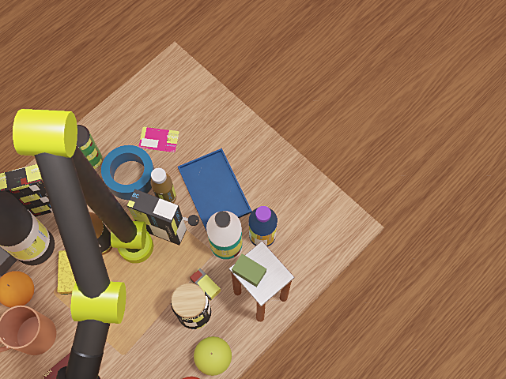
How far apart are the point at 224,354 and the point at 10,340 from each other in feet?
1.407

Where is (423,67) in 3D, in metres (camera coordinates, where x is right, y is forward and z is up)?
(0.665, 2.612, 0.477)

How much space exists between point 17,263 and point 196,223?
15.54 inches

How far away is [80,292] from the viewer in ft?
2.930

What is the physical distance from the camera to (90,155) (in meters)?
1.453

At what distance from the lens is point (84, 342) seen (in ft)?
2.969

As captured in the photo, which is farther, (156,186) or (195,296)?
(156,186)

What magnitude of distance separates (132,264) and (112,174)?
0.687ft

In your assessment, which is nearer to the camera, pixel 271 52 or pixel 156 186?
pixel 156 186

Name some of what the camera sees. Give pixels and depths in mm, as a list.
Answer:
- card (158, 139): 1548 mm
- jar (190, 305): 1274 mm

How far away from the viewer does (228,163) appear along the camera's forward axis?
59.66 inches

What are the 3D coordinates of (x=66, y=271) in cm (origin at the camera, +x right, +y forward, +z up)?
(-39.3, 141.2, -17.3)

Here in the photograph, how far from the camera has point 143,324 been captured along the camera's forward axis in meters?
1.401

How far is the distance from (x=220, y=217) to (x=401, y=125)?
1.424 metres

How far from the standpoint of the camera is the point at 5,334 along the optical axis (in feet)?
4.323

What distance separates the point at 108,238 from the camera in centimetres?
141.1

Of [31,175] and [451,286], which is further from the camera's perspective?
[451,286]

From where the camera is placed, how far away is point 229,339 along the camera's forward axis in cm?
139.0
